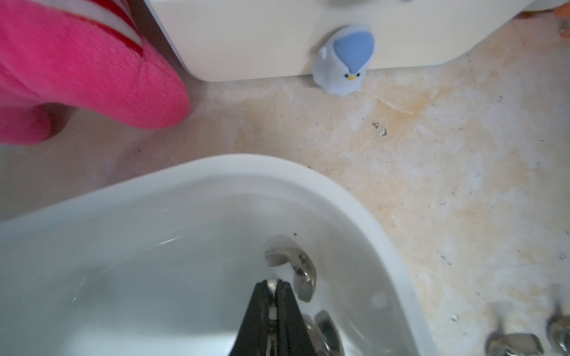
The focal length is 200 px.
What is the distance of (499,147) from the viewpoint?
0.130m

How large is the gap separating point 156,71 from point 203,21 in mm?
29

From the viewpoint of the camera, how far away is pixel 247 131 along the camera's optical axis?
0.125 m

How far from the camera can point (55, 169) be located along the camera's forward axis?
11.8cm

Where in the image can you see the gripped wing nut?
[305, 274]

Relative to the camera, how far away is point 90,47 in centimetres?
7.0

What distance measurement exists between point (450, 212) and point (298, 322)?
118 millimetres

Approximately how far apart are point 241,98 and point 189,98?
31mm

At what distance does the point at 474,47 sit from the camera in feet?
0.453

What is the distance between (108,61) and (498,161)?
217 mm

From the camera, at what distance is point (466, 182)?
127mm

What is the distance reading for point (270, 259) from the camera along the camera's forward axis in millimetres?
113

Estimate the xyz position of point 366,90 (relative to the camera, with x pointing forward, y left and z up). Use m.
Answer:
(0.131, -0.058, 0.055)

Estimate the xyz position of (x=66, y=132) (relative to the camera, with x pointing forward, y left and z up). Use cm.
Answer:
(12.1, 12.8, 2.6)

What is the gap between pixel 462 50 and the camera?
0.391ft
